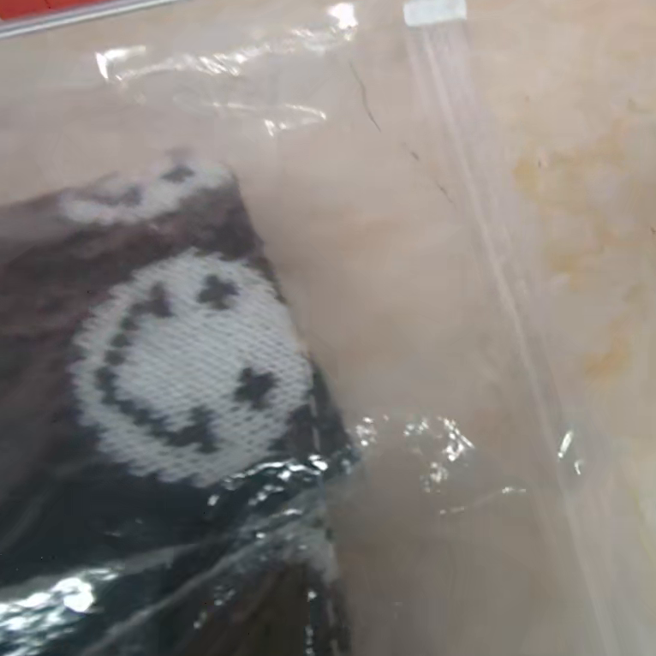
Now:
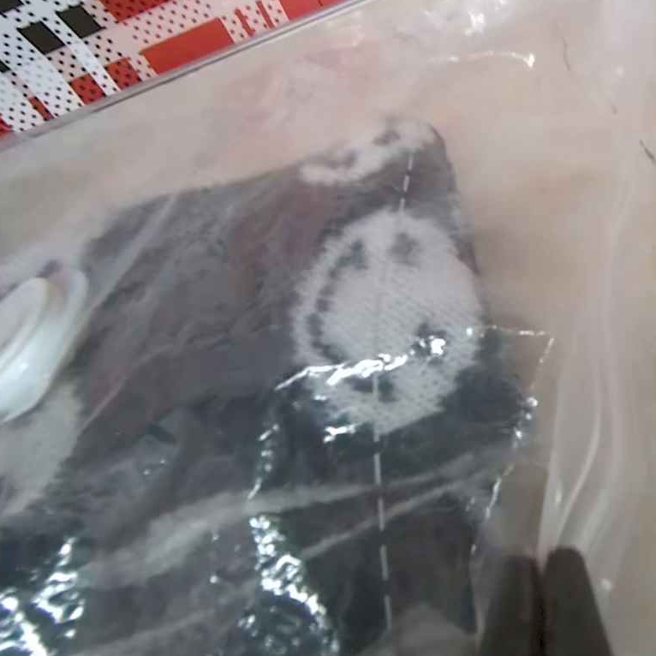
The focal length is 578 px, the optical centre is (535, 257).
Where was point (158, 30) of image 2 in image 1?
out of view
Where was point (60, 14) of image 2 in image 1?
out of view
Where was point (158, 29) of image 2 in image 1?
out of view
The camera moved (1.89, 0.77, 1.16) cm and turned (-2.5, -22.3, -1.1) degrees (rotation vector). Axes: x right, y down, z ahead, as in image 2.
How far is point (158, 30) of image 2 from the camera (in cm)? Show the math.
Same point in image 1: out of view, so can't triangulate
Depth ≈ 45.1 cm
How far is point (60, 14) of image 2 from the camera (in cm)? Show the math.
Same point in image 1: out of view, so can't triangulate
Depth ≈ 42.6 cm
